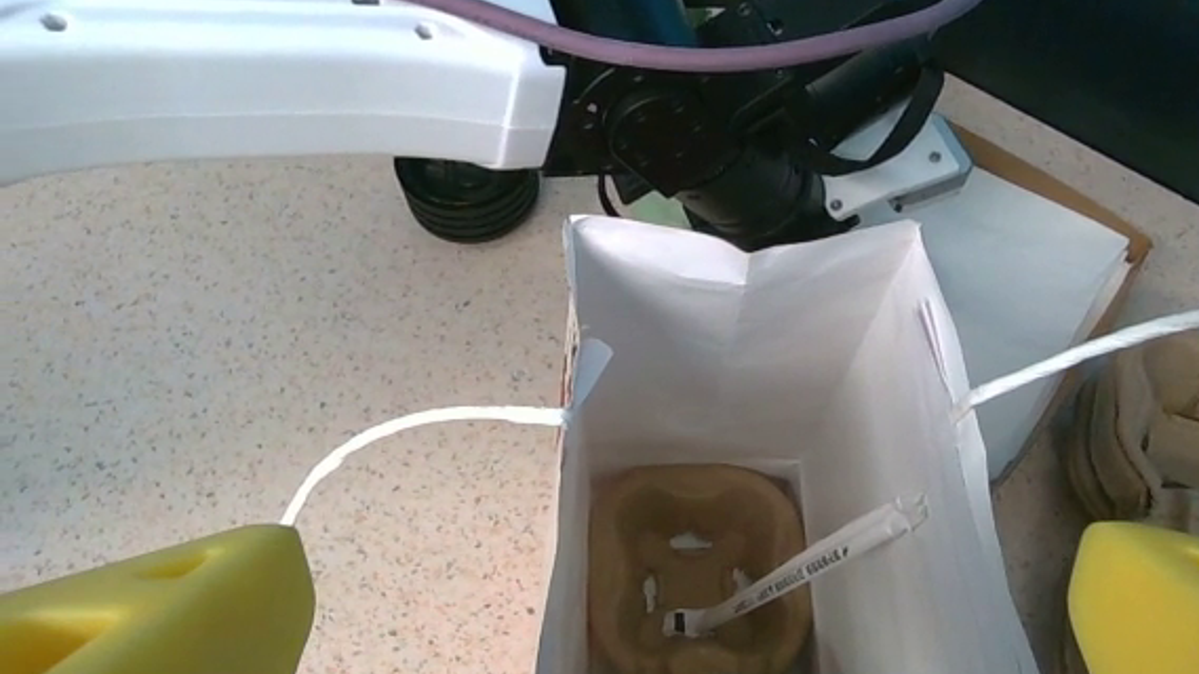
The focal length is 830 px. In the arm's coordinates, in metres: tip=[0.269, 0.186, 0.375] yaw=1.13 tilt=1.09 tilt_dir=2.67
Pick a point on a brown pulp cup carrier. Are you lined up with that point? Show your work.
Brown pulp cup carrier: at (633, 525)
Going straight down, the gripper lands: below the picture
Error right in the picture ≈ -0.011 m
Error up in the picture ≈ 0.115 m
Picture right, in the arm's axes = (cos(yaw), sin(yaw)) = (cos(1.13), sin(1.13)) = (0.427, 0.904)
Picture up, in the arm's axes = (-sin(yaw), cos(yaw)) = (-0.904, 0.427)
Move = error right × picture right + error up × picture up = -0.011 × (0.427, 0.904) + 0.115 × (-0.904, 0.427) = (-0.109, 0.039) m
Goal = tip + move = (0.269, 0.186) + (-0.109, 0.039) = (0.160, 0.225) m
Distance to move = √((-0.109)² + 0.039²) = 0.116 m
Lined up (within 0.02 m)? 0.116 ≥ 0.02, so no
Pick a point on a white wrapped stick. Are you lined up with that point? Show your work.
White wrapped stick: at (833, 550)
Going straight down, the gripper lands: below the picture
Error right in the picture ≈ 0.064 m
Error up in the picture ≈ 0.064 m
Picture right, in the arm's axes = (cos(yaw), sin(yaw)) = (cos(1.13), sin(1.13)) = (0.427, 0.904)
Picture up, in the arm's axes = (-sin(yaw), cos(yaw)) = (-0.904, 0.427)
Move = error right × picture right + error up × picture up = 0.064 × (0.427, 0.904) + 0.064 × (-0.904, 0.427) = (-0.031, 0.085) m
Goal = tip + move = (0.269, 0.186) + (-0.031, 0.085) = (0.238, 0.271) m
Distance to move = √((-0.031)² + 0.085²) = 0.090 m
Lined up (within 0.02 m)? 0.090 ≥ 0.02, so no
